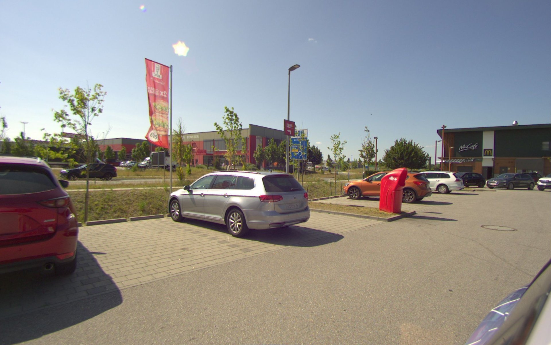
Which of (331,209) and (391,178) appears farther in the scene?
(331,209)

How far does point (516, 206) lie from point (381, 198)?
6.77 metres

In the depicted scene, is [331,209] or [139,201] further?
[139,201]

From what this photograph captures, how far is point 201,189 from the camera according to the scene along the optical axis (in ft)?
24.9

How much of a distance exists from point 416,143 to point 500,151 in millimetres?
13804

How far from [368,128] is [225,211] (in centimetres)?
2773

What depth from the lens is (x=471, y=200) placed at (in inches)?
558

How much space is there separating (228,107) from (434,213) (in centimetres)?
1085

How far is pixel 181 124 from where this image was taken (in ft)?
76.5

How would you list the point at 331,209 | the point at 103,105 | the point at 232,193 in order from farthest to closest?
the point at 103,105 > the point at 331,209 > the point at 232,193

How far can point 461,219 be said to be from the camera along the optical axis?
866 cm

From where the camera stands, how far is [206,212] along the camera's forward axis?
23.9 ft

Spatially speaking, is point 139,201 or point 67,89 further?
point 139,201

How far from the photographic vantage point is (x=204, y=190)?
24.2ft

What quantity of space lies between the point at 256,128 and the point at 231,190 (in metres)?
68.5

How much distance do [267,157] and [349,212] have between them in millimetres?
58195

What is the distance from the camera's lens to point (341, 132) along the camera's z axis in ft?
81.3

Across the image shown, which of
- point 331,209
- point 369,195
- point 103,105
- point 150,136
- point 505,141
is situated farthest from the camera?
point 505,141

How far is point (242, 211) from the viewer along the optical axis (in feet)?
20.7

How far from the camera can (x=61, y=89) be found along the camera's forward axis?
35.4 ft

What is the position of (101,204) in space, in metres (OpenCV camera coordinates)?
(-8.33, 1.65, 13.92)

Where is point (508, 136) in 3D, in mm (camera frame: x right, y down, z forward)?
(42282, -5581, 50887)

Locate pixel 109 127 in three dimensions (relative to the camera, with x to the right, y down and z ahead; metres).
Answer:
(-6.57, -1.62, 11.55)
